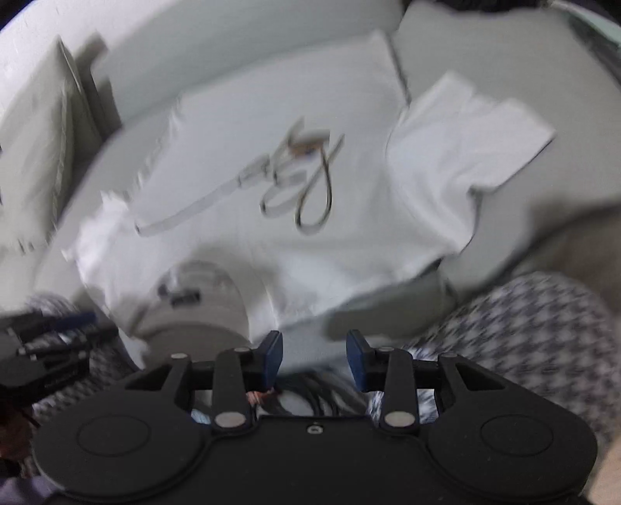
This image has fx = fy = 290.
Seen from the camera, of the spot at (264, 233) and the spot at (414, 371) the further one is the spot at (264, 233).
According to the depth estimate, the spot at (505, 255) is 0.17m from the camera.
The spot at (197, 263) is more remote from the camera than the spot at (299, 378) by 0.05m.
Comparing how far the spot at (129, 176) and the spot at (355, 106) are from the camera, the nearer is the spot at (355, 106).
